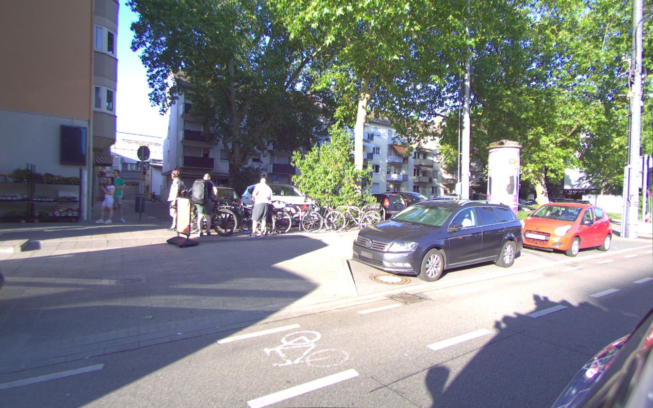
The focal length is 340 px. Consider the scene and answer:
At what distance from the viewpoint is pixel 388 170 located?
177 feet

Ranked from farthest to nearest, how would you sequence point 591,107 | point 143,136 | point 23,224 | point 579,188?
point 143,136
point 579,188
point 591,107
point 23,224

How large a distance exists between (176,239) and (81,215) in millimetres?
7099

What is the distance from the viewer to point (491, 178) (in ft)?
58.4

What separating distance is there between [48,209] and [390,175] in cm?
4582

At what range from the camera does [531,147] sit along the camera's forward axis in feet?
69.4

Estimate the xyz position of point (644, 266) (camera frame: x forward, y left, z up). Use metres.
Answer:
(8.11, -7.74, -1.54)

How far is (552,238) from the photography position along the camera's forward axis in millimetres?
9607

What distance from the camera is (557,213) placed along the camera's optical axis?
11294 mm

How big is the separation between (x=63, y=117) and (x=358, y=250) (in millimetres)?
12098

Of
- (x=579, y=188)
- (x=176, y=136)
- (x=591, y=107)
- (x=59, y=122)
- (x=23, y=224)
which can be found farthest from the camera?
(x=579, y=188)

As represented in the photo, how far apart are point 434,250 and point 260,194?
502 centimetres

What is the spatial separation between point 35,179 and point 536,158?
27781mm

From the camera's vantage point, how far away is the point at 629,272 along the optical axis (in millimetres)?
7442

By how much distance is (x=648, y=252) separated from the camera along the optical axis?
1038cm

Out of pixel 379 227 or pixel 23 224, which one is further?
pixel 23 224

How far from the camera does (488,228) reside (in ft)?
23.8

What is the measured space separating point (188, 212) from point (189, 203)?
0.24 m

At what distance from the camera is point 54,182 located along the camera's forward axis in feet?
37.5

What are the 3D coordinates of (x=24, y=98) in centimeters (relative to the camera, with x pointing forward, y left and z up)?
(1164, 1027, 338)

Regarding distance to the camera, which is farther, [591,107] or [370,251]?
[591,107]

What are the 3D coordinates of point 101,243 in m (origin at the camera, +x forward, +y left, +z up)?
(7.70, 5.03, -0.96)

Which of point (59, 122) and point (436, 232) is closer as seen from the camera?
point (436, 232)
